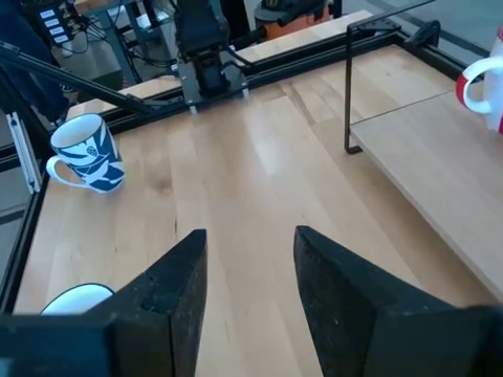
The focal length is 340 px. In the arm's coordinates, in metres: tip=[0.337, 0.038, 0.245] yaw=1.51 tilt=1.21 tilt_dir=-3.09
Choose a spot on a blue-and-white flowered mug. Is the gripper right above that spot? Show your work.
Blue-and-white flowered mug: at (82, 140)
Where the gripper would land: below the image
Error right in the image ≈ -0.248 m
Error up in the image ≈ 0.335 m
Image right, in the arm's axes = (cos(yaw), sin(yaw)) = (cos(1.51), sin(1.51)) = (0.061, 0.998)
Image up, in the arm's axes = (-sin(yaw), cos(yaw)) = (-0.998, 0.061)
Move = error right · image right + error up · image up = -0.248 · (0.061, 0.998) + 0.335 · (-0.998, 0.061) = (-0.349, -0.227) m
Goal = tip + move = (0.337, 0.038) + (-0.349, -0.227) = (-0.012, -0.189) m
Length of the move = √((-0.349)² + (-0.227)²) = 0.416 m
Lined up (within 0.02 m)? 0.416 ≥ 0.02, so no
